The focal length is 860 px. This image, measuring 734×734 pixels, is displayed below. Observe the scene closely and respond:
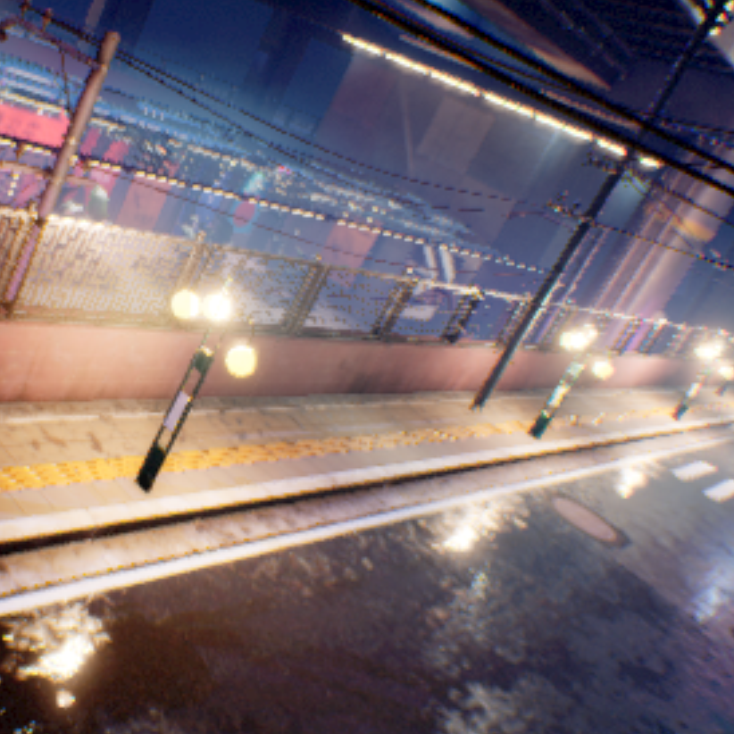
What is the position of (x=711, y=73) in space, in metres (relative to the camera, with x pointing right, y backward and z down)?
(10.38, -29.61, -9.38)

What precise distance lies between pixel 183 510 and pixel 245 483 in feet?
4.36

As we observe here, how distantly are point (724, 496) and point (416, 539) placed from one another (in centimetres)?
1287

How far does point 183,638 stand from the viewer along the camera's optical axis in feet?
24.5

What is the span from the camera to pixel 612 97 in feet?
98.3

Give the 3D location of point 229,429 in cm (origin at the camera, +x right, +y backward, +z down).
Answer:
(-187, -1120, 81)

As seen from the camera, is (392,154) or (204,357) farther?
(392,154)

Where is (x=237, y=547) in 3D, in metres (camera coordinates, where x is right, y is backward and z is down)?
(-1.45, -9.21, 1.91)

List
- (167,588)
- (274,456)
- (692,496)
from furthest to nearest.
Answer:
(692,496) → (274,456) → (167,588)

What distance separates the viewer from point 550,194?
45.0m

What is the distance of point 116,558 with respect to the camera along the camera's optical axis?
788 centimetres

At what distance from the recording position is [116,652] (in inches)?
270

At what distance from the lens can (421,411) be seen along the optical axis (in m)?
16.1

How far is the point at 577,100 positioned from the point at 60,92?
17.2m

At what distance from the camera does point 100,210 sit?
31019 mm

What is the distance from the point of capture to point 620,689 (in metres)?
11.0

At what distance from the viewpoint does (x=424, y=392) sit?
17104mm

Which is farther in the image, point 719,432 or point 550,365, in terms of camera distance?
point 719,432

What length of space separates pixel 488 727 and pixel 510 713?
48 centimetres

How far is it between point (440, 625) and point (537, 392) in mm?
12351

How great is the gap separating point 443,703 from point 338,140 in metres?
41.6

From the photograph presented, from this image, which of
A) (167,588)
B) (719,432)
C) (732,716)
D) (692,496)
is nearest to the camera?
(167,588)

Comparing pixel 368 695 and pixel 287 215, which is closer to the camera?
pixel 368 695
